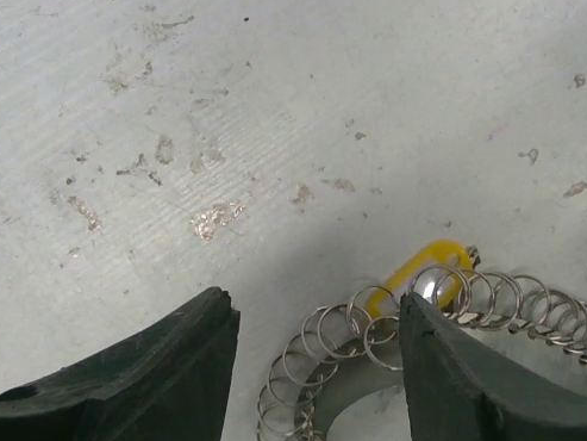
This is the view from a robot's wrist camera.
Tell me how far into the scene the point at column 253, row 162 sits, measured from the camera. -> 0.204 meters
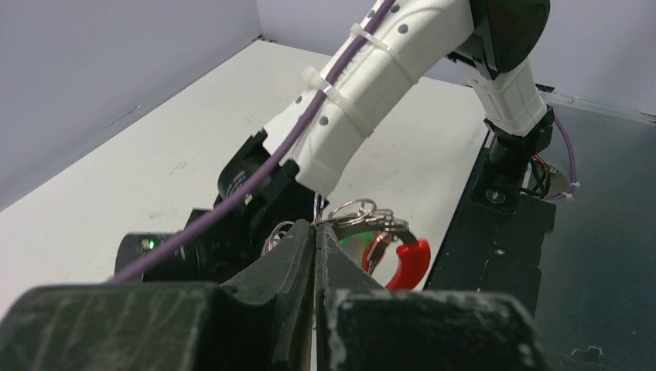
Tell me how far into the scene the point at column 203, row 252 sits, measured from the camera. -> 0.251 meters
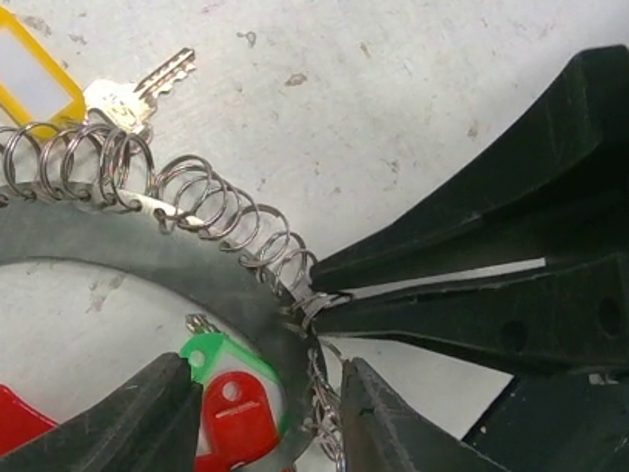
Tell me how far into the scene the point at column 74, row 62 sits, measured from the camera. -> 0.216 meters
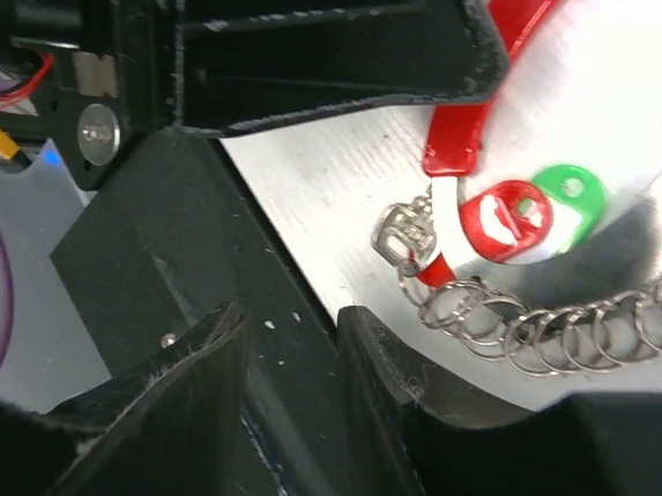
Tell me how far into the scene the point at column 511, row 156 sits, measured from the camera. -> 0.161 meters
